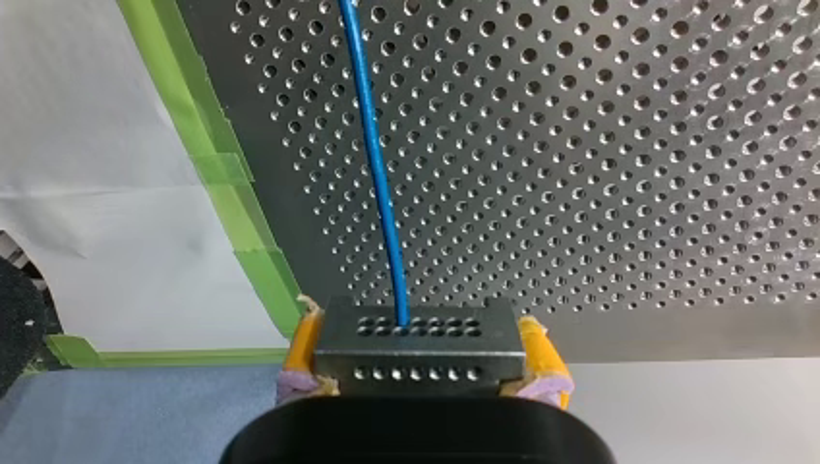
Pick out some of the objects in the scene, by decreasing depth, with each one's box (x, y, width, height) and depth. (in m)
1. green tape: [46, 334, 242, 33], 0.652 m
2. white paper sheet: [0, 0, 286, 352], 0.481 m
3. green tape: [118, 0, 182, 336], 0.384 m

